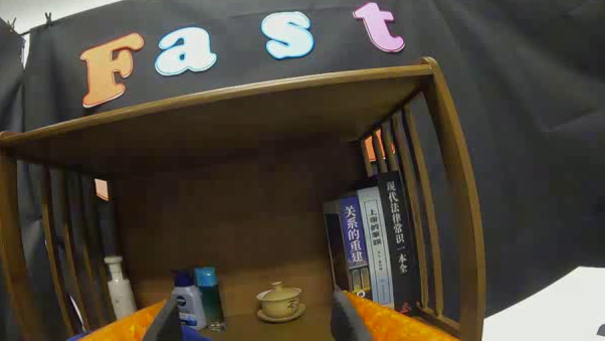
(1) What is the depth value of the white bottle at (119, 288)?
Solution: About 0.503 m.
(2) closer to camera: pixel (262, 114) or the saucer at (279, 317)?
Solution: Pixel (262, 114).
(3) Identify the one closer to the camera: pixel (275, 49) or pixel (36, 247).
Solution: Pixel (36, 247).
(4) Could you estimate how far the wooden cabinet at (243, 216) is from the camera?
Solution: About 0.673 m.
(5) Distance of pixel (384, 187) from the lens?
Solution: About 0.512 m.
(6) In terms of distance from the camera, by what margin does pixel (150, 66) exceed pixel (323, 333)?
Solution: About 0.654 m.
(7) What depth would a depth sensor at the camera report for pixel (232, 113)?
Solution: About 0.398 m.
